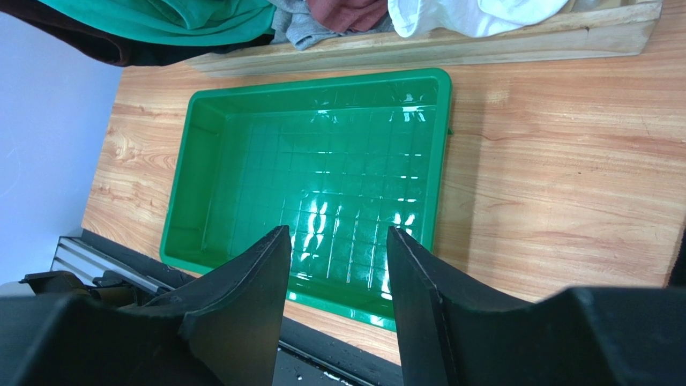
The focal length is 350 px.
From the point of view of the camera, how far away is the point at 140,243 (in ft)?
1.982

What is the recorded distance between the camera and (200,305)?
2.59 inches

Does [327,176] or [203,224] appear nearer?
[327,176]

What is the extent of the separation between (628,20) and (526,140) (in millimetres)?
116

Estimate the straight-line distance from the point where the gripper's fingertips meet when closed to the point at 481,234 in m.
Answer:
0.239

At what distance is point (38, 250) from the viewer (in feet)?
2.327

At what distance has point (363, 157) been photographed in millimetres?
415

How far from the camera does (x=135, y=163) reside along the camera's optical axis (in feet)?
2.134

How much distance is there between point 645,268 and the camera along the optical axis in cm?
27.8

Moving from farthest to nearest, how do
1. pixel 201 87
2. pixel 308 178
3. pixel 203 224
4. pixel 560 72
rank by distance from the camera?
pixel 201 87 → pixel 203 224 → pixel 308 178 → pixel 560 72

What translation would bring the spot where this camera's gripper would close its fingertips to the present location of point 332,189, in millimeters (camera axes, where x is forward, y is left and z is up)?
(278, 7, 20)

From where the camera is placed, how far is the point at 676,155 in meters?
0.280

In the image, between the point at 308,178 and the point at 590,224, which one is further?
the point at 308,178

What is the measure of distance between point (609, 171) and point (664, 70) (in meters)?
0.095

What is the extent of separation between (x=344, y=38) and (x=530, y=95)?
0.208 m

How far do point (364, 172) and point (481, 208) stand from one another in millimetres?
136

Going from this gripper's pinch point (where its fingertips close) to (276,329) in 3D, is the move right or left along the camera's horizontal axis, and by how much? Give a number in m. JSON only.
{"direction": "left", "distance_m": 0.020}

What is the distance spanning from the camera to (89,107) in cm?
73.3

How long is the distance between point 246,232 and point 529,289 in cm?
34.9

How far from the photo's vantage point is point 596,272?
29.2cm

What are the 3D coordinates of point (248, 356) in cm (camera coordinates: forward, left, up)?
(8.2, 2.1, -3.9)

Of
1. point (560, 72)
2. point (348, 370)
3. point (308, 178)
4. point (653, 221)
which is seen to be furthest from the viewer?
point (308, 178)

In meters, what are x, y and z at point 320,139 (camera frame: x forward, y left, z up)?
(0.448, 0.024, 0.068)

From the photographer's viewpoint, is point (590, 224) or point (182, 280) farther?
point (182, 280)

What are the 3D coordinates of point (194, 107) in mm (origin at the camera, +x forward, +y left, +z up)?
(495, 207, 121)

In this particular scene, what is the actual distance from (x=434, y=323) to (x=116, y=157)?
780 mm

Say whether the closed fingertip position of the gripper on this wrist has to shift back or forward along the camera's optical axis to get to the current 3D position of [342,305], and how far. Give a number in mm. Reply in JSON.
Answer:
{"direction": "forward", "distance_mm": 184}
